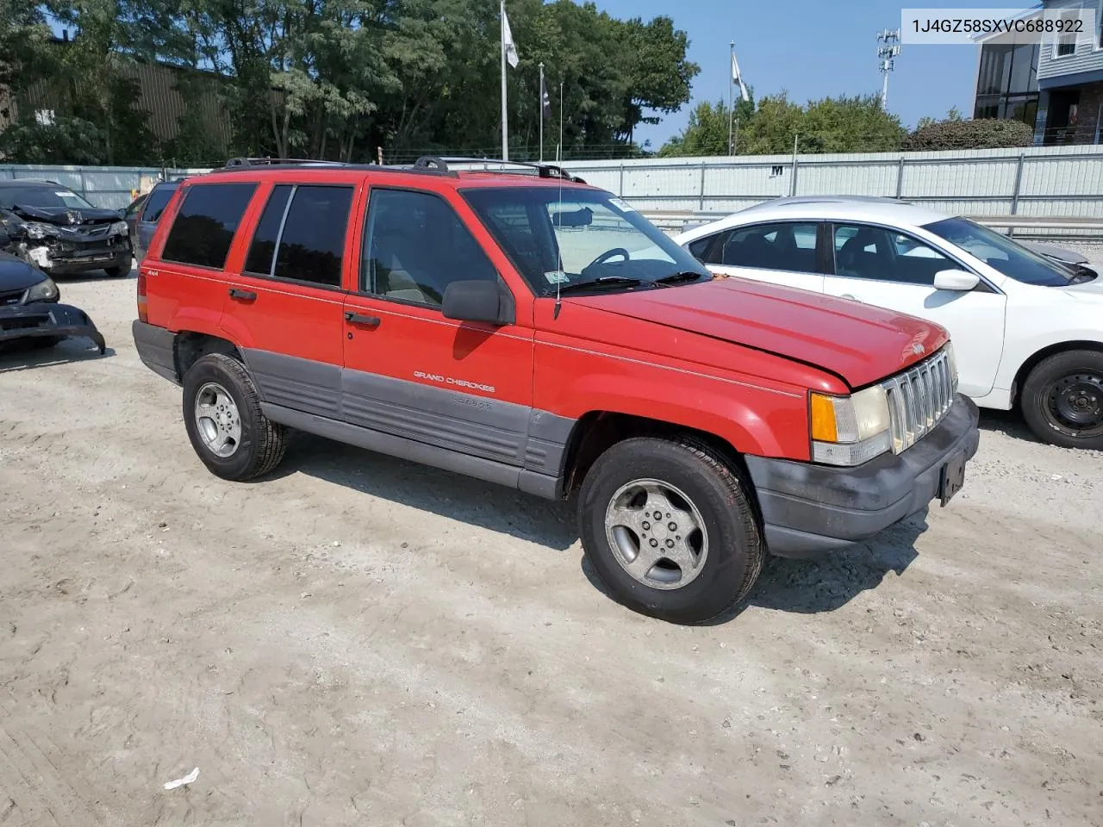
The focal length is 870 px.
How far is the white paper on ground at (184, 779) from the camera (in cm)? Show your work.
Opposite edges: (164, 789), (200, 772)
Actual size ≈ 13.4 cm
Size in pixels = √((200 − 164)² + (789 − 772)²) = 40 px
Distance = focal length × actual size / size in pixels = 870 × 13.4 / 40 = 291.4 cm
